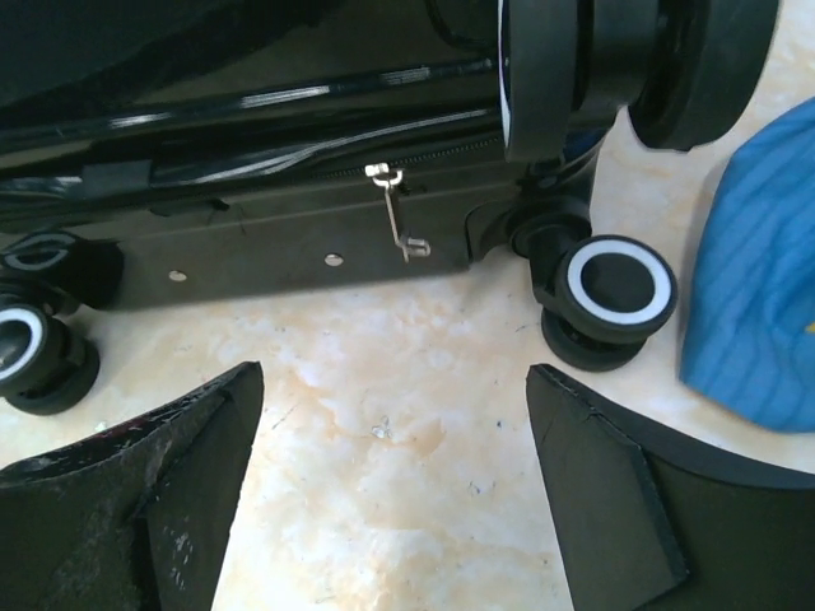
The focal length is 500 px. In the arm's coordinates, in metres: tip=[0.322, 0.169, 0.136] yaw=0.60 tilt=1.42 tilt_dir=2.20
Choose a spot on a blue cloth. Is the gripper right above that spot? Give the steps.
Blue cloth: pixel (748, 350)
Going straight down, the gripper lands at: (435, 472)
Error right in the image ~ 0.150 m
Error up in the image ~ 0.042 m
Image right, in the arm's axes = (cos(yaw), sin(yaw)) = (cos(0.60), sin(0.60)) = (0.825, 0.565)
Image up, in the arm's axes = (-sin(yaw), cos(yaw)) = (-0.565, 0.825)
Move = error right * image right + error up * image up = 0.150 * (0.825, 0.565) + 0.042 * (-0.565, 0.825) = (0.100, 0.119) m
New position = tip + move = (0.322, 0.169) + (0.100, 0.119) = (0.422, 0.288) m
Length of the move = sqrt(0.100**2 + 0.119**2) = 0.155 m
Lined up (within 0.02 m)? 0.155 >= 0.02, so no
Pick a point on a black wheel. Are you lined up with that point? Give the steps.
Black wheel: pixel (578, 350)
Going straight down, the gripper lands at: (435, 472)
Error right in the image ~ 0.075 m
Error up in the image ~ 0.050 m
Image right, in the arm's axes = (cos(yaw), sin(yaw)) = (cos(0.60), sin(0.60)) = (0.825, 0.565)
Image up, in the arm's axes = (-sin(yaw), cos(yaw)) = (-0.565, 0.825)
Move = error right * image right + error up * image up = 0.075 * (0.825, 0.565) + 0.050 * (-0.565, 0.825) = (0.034, 0.084) m
New position = tip + move = (0.322, 0.169) + (0.034, 0.084) = (0.356, 0.253) m
Length of the move = sqrt(0.034**2 + 0.084**2) = 0.091 m
Lined up (within 0.02 m)? 0.091 >= 0.02, so no
